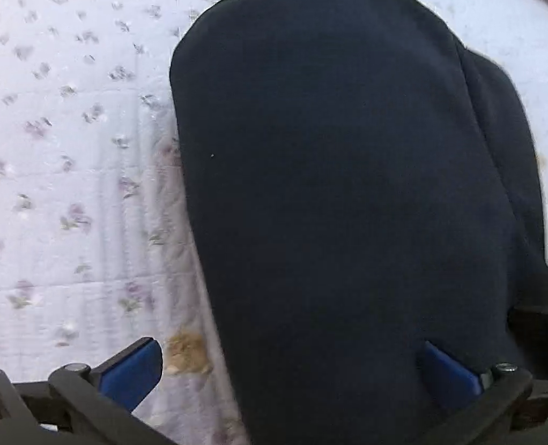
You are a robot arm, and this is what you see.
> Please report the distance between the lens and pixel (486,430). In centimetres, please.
5.9 centimetres
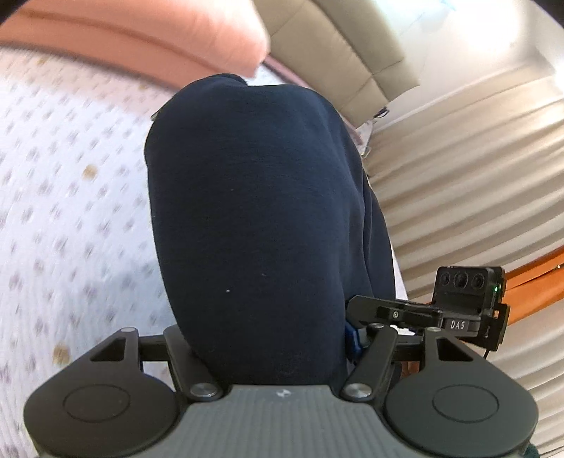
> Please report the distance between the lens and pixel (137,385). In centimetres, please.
5.2 centimetres
